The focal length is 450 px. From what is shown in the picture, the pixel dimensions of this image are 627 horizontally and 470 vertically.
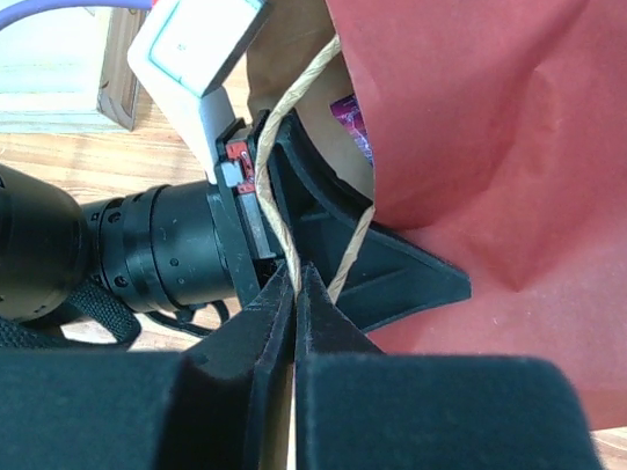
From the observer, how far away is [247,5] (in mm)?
153

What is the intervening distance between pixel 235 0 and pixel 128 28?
289 millimetres

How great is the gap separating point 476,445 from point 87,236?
18.6cm

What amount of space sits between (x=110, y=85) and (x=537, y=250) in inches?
13.68

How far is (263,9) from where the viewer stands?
156mm

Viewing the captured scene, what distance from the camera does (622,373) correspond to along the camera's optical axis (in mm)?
171

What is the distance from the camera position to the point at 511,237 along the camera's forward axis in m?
0.18

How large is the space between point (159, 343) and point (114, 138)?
189 millimetres

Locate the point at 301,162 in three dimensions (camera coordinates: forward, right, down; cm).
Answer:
(16.8, -0.4, -2.7)

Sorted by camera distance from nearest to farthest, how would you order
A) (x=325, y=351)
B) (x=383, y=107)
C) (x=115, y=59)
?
(x=325, y=351), (x=383, y=107), (x=115, y=59)

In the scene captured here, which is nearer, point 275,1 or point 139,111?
point 275,1

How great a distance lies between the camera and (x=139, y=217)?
0.19 metres

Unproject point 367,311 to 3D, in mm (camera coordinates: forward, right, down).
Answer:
(188, 23, 32)

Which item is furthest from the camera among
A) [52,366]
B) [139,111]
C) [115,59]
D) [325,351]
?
[139,111]

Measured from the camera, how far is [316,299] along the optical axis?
0.11 metres

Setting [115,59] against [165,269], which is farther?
[115,59]

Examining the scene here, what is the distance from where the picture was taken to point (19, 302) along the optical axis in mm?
155

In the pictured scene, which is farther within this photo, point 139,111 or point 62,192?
point 139,111

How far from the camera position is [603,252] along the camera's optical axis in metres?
0.18

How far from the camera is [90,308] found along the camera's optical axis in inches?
7.60

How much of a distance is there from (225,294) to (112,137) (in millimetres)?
276

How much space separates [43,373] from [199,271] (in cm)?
16.2

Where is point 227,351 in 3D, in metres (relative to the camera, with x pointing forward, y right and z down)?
(0.079, -0.015, 0.020)
